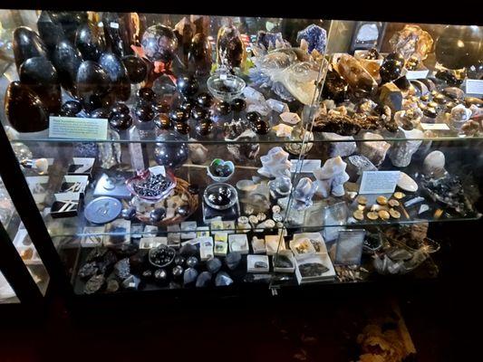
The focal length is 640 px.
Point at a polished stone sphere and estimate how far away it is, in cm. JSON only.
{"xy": [170, 150], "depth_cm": 125.2}
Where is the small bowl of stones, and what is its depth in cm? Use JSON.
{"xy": [151, 184], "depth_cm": 127.4}
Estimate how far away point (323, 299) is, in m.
1.445
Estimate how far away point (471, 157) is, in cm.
135.0
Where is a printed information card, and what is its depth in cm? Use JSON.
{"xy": [78, 128], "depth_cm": 111.1}
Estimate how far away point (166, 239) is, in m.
1.404
